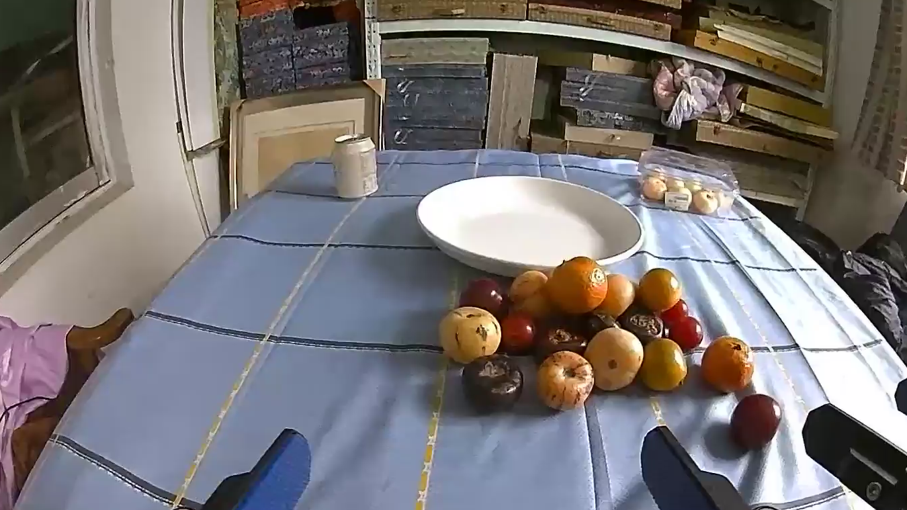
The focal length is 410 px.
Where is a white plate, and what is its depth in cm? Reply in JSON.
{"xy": [506, 226], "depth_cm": 49.5}
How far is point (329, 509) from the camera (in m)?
0.21
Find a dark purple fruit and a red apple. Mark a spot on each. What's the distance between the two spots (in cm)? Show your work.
Dark purple fruit: pixel (492, 380), depth ≈ 26.8 cm
Red apple: pixel (756, 416), depth ≈ 22.9 cm
Gap in the image plane ≈ 18.3 cm
Depth gap = 26.8 − 22.9 = 3.9 cm
Straight-line distance = √(gap in the image plane² + depth gap²) = √(18.3² + 3.9²) = 18.7 cm
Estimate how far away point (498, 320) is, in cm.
32.0
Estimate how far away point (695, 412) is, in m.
0.27
